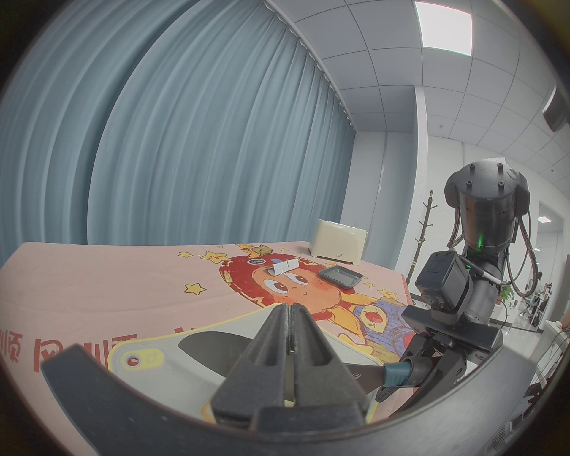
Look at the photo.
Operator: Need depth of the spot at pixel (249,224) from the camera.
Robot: Approximately 1220 mm.
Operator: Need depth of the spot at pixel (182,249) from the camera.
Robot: Approximately 374 mm.
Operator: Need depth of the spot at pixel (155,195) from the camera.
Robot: Approximately 674 mm.
